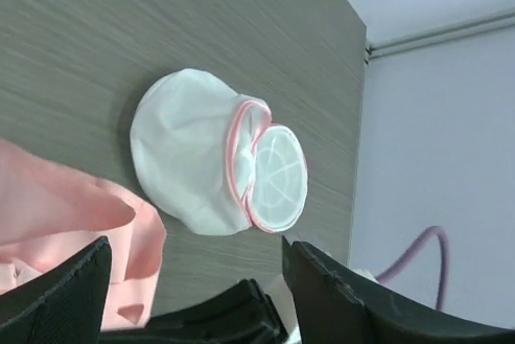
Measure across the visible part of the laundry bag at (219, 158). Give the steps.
Actual span ≈ 14.6 cm
Opposite edges: (186, 224), (251, 97)
Apparent span = √((251 − 186)² + (224 − 97)²) = 143 px
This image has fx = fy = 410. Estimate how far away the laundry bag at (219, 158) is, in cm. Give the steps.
Distance = focal length × actual span / apparent span = 410 × 14.6 / 143 = 41.9 cm
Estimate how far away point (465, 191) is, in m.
0.815
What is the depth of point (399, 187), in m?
0.904
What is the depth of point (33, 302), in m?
0.086
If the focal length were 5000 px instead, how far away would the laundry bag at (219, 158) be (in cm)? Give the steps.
Distance = focal length × actual span / apparent span = 5000 × 14.6 / 143 = 510.5 cm
